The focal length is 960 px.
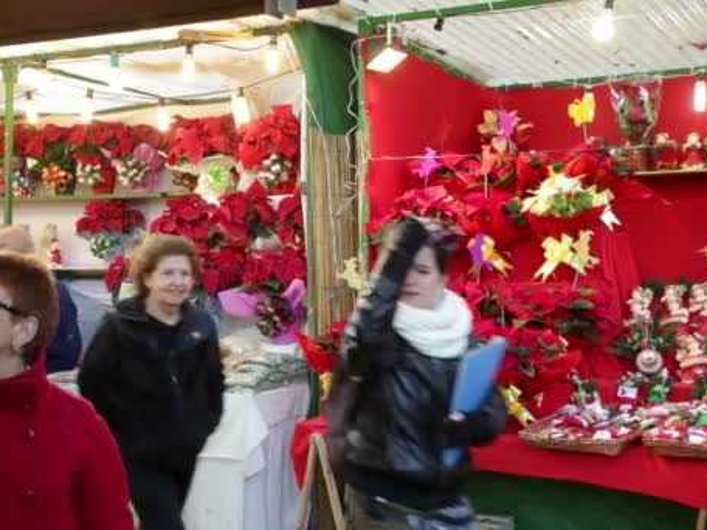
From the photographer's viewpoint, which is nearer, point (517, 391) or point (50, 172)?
point (517, 391)

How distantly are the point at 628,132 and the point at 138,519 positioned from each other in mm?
3005

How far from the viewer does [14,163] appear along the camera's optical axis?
6093mm

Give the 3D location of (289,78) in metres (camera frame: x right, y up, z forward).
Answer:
(-0.34, 0.99, 5.10)

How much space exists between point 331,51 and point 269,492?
221cm

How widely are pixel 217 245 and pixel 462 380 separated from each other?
284 centimetres

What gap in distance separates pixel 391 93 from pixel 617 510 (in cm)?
232

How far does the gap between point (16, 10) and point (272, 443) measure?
3139 mm

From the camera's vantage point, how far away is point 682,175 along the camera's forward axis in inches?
202

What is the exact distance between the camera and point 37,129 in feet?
20.0

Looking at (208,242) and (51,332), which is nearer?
(51,332)

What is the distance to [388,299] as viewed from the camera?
2.61 meters

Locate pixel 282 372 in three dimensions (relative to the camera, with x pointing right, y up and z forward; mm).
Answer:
(-349, -533, 4751)

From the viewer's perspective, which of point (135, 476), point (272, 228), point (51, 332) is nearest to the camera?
point (51, 332)

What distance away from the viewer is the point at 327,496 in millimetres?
4727

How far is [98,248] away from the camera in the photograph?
581 cm

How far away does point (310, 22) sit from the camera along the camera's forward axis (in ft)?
15.5

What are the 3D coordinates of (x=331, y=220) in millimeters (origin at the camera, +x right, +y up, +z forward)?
(-113, 222, 4825)

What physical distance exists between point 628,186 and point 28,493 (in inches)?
134

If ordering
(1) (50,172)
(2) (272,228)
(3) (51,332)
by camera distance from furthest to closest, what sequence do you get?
1. (1) (50,172)
2. (2) (272,228)
3. (3) (51,332)

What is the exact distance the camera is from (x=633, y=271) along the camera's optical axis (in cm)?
490

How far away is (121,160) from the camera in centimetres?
574

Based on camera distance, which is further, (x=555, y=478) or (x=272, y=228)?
(x=272, y=228)
